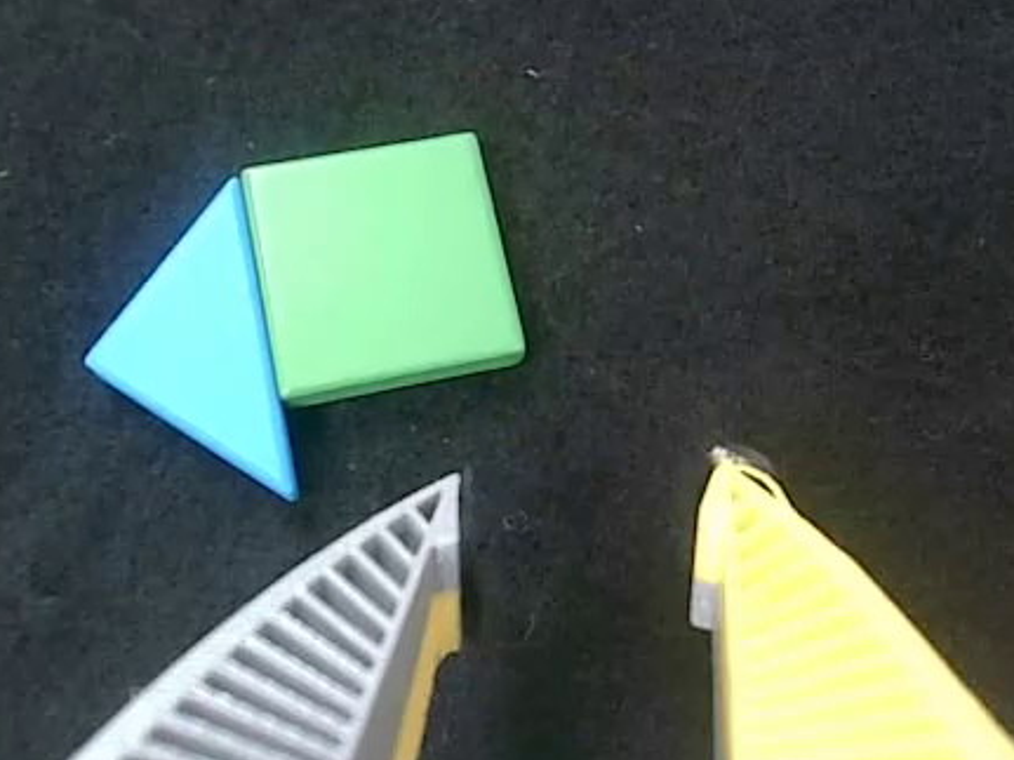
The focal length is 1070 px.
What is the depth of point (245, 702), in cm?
9.1
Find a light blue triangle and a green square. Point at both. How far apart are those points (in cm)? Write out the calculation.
Light blue triangle: pixel (203, 361), depth: about 14.8 cm
Green square: pixel (382, 264), depth: about 15.3 cm
Offset in the image plane: about 2.7 cm
Depth offset = 15.3 - 14.8 = 0.5 cm
Straight-line distance = sqrt(offset in the image plane^2 + depth offset^2) = sqrt(2.7^2 + 0.5^2) = 2.7 cm
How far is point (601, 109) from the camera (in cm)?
17.2
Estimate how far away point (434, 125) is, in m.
0.17
